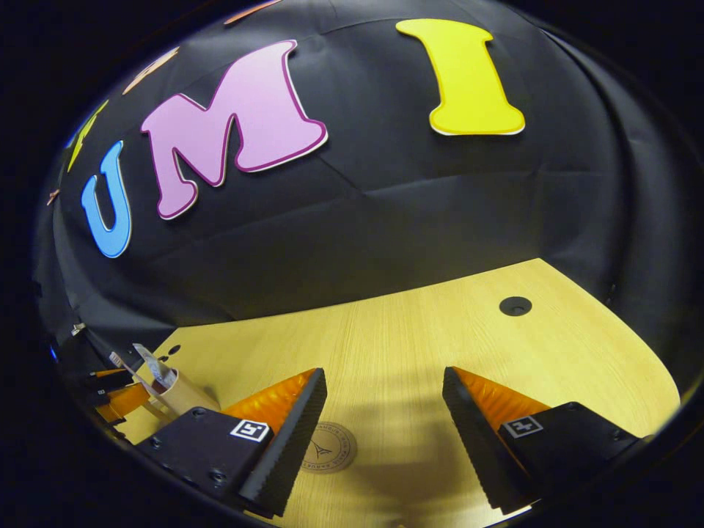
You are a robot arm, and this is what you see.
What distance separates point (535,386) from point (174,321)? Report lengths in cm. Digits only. 90.0
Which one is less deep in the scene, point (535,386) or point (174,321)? point (535,386)
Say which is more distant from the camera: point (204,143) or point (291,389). point (204,143)
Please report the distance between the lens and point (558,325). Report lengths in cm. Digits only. 23.0
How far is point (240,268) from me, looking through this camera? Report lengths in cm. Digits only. 44.8
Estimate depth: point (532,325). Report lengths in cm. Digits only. 25.6
